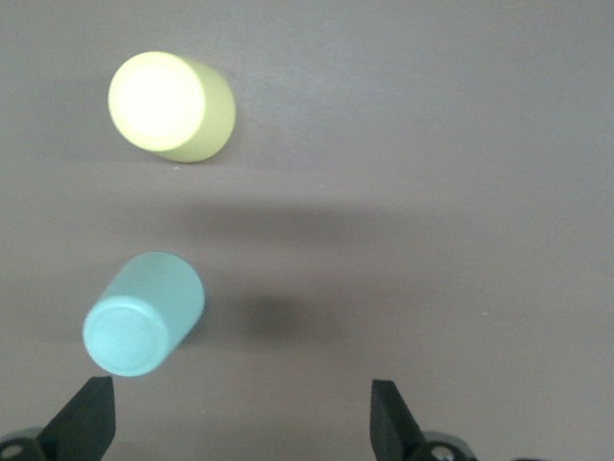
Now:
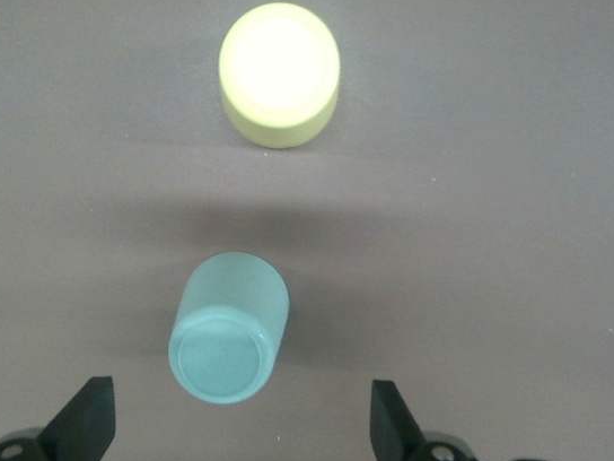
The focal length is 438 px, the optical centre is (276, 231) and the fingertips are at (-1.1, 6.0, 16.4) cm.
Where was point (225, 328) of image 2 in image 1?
[126, 314]
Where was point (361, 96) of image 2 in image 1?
[256, 117]
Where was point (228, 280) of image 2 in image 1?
[140, 276]
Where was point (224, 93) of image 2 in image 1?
[115, 124]
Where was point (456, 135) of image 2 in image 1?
[338, 147]
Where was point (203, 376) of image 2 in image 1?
[111, 354]
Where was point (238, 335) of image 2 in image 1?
[137, 319]
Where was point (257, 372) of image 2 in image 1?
[155, 349]
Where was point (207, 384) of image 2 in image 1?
[114, 361]
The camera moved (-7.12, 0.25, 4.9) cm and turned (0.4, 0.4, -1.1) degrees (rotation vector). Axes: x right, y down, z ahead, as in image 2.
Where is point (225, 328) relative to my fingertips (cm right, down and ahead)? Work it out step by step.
Match in image 1: (126, 314)
Lens distortion: small
Corrected for the turn = (126, 314) rotated by (-0.4, -0.4, 1.1) degrees = (121, 314)
Disparity in x = 121 - 225 = -104 px
Pixels from centre = 121 - 276 = -155 px
Depth = (focal length * move right - pixels from centre * move ahead) / disparity = (438 * (-7.12) - (-155) * 4.9) / (-104) = (-3118.56 - (-759.5)) / (-104) = -2359.06 / (-104) = 22.7 cm
Right of the camera = (x - centre x) * depth / focal length = (225 - 276) * 22.7 / 438 = -2.6 cm
Down from the camera = (y - centre y) * depth / focal length = (328 - 231) * 22.7 / 438 = 5.0 cm
Offset = (right, down, depth) - fingertips = (-2.6, 5.0, 22.7) - (-1.1, 6.0, 16.4) = (-1.5, -1.0, 6.3) cm
If I closed now, would that point be between the fingertips? no
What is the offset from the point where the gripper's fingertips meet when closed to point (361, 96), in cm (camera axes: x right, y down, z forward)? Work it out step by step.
Match in image 1: (256, 117)
Lens distortion: small
Corrected for the turn = (256, 117) rotated by (-0.4, -0.4, 1.1) degrees = (255, 120)
Disparity in x = 255 - 361 = -106 px
Pixels from centre = 255 - 276 = -21 px
Depth = (focal length * move right - pixels from centre * move ahead) / disparity = (438 * (-7.12) - (-21) * 4.9) / (-106) = (-3118.56 - (-102.9)) / (-106) = -3015.66 / (-106) = 28.4 cm
Right of the camera = (x - centre x) * depth / focal length = (361 - 276) * 28.4 / 438 = 5.5 cm
Down from the camera = (y - centre y) * depth / focal length = (96 - 231) * 28.4 / 438 = -8.8 cm
Offset = (right, down, depth) - fingertips = (5.5, -8.8, 28.4) - (-1.1, 6.0, 16.4) = (6.6, -14.8, 12.0) cm
If I closed now, would that point be between the fingertips? no
